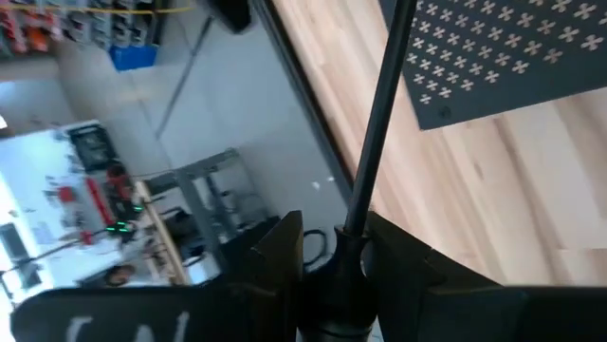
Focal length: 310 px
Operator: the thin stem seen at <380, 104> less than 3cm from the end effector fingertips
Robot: no
